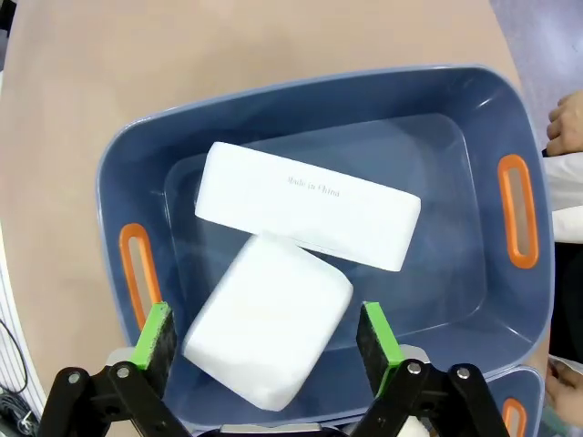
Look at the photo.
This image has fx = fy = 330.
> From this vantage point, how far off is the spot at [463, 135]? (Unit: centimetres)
approx. 24.9 centimetres
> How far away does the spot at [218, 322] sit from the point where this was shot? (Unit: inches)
approx. 6.5 inches
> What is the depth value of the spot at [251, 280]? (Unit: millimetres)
approx. 172 millimetres
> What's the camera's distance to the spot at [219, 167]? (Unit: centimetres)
approx. 18.9 centimetres
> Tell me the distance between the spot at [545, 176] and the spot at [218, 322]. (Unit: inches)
approx. 8.7 inches
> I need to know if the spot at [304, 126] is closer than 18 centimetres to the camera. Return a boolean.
false
